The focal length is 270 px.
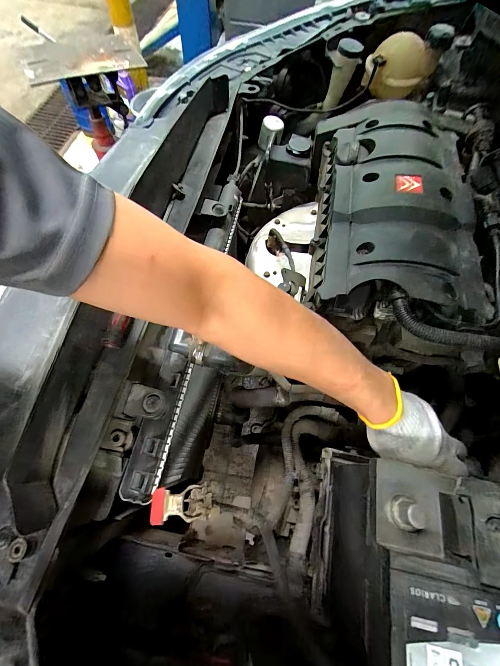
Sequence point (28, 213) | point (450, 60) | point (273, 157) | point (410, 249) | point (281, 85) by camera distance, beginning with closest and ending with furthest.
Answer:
point (28, 213), point (410, 249), point (273, 157), point (450, 60), point (281, 85)

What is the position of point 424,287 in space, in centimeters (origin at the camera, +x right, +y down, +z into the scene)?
(20.6, -5.4, 32.4)

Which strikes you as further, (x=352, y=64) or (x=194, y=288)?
(x=352, y=64)

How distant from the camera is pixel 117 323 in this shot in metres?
0.34

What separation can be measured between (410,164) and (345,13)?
520mm

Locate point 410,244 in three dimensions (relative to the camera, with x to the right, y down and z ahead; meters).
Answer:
(0.206, -0.114, 0.354)

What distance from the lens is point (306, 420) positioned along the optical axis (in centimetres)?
49.3

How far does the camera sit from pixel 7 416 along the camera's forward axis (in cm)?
37.2

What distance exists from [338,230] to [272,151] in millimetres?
274

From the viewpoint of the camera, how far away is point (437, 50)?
60.9cm

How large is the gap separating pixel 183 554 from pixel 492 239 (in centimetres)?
66.2

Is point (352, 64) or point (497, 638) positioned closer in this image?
point (497, 638)

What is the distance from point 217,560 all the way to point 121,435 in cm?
26.6

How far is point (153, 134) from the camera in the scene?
637mm

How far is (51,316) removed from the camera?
43.7 cm

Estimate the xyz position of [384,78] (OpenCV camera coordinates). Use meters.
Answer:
(0.317, -0.600, 0.647)

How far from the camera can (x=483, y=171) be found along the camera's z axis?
16.76 inches

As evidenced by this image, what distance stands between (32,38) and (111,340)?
8.819ft

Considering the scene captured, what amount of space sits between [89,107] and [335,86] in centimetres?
82.3

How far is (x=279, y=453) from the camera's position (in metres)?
0.54

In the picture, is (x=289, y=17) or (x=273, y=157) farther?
(x=289, y=17)

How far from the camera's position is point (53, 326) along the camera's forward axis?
0.43m

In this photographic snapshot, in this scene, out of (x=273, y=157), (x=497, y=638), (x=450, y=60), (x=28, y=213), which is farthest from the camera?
(x=450, y=60)
